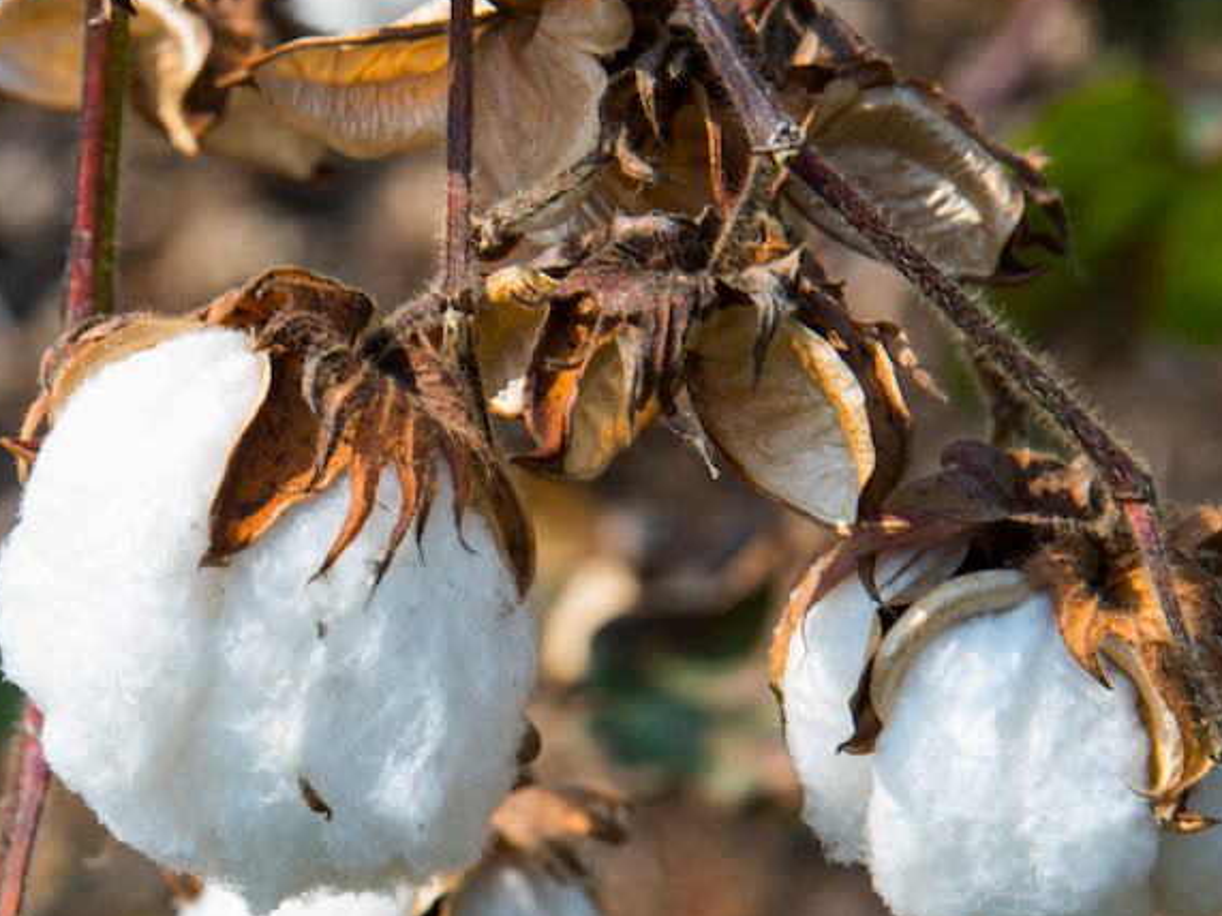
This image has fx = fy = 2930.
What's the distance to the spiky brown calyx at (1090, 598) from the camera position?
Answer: 354 millimeters
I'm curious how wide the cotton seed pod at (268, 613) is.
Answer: 74 millimeters
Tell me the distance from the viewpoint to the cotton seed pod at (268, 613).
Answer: 337 millimeters
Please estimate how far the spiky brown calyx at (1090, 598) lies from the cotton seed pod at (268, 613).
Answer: 101 millimeters
